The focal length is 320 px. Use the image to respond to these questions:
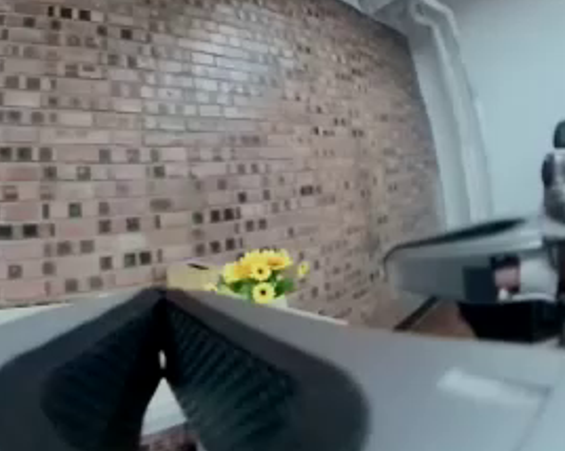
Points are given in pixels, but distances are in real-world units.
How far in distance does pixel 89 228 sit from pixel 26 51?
61.0 cm

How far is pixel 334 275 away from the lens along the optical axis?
1692mm

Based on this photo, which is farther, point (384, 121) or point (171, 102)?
point (384, 121)

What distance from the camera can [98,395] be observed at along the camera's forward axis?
72 mm

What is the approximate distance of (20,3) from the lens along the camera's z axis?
0.59 m

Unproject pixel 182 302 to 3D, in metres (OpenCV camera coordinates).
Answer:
(-0.032, 0.027, 0.106)

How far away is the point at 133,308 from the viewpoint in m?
0.10

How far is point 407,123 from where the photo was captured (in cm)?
245.5

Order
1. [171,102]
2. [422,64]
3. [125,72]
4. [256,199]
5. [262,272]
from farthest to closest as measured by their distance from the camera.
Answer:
1. [422,64]
2. [256,199]
3. [171,102]
4. [125,72]
5. [262,272]

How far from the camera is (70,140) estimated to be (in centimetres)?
77.5

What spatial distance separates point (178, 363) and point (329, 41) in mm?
2054

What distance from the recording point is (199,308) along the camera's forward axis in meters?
0.10

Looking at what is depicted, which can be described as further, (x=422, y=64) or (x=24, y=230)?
(x=422, y=64)

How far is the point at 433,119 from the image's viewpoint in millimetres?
2787

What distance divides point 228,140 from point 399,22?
7.993 ft

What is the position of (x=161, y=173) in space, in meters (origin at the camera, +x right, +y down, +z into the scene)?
(-0.396, -0.165, 1.008)

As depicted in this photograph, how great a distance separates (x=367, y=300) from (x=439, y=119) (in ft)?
5.75

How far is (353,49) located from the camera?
197.8 cm

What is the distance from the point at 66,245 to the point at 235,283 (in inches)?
21.12

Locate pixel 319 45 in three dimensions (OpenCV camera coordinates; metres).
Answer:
(0.271, -0.995, 1.703)

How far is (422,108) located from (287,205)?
6.403ft

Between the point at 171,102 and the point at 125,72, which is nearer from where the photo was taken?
the point at 125,72

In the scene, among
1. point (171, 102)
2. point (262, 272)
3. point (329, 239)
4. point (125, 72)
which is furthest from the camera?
point (329, 239)
